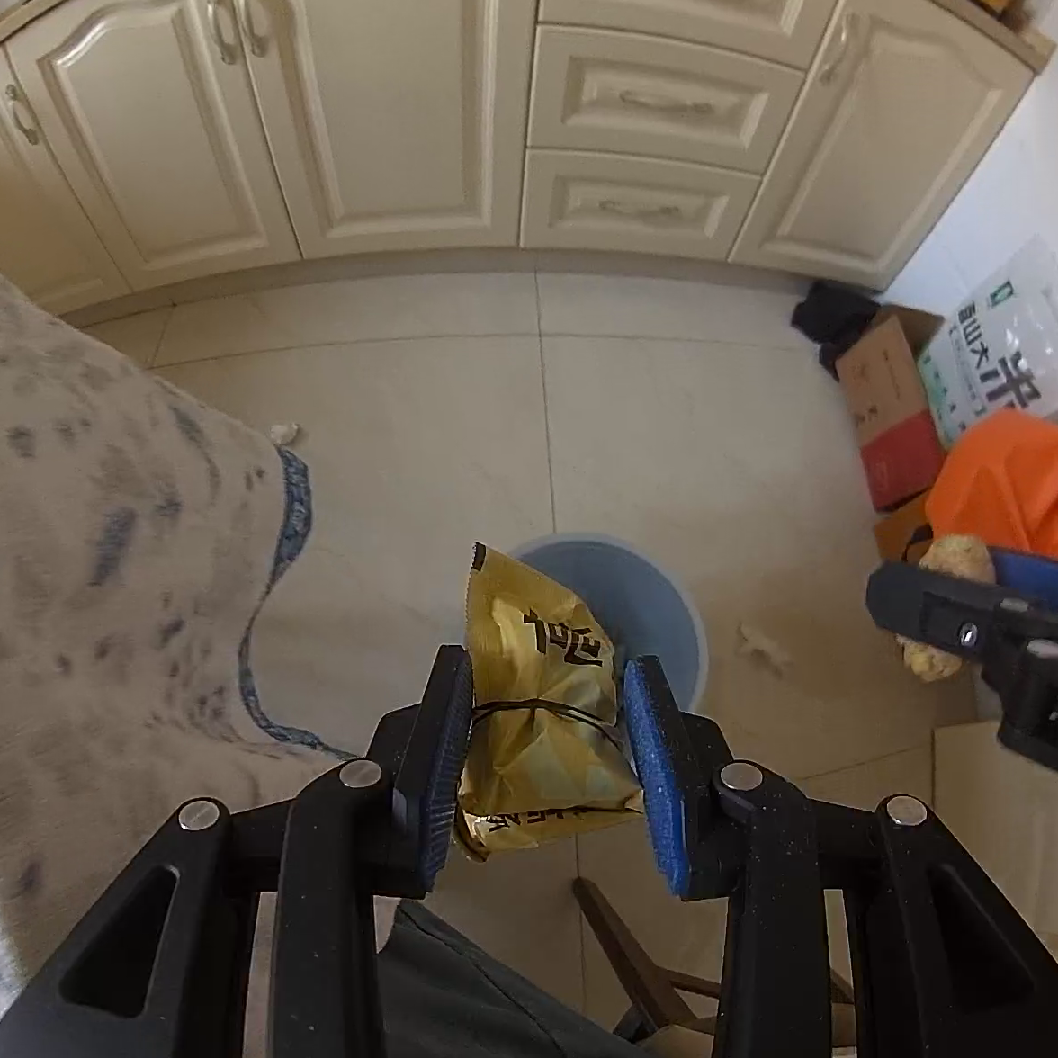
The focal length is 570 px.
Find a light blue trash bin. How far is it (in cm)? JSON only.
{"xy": [636, 602], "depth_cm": 62.5}
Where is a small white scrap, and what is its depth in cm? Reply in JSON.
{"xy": [757, 642], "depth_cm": 77.7}
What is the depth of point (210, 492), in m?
0.212
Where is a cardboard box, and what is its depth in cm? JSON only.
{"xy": [896, 435], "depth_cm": 80.5}
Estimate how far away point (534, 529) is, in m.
0.812
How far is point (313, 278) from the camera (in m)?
0.921
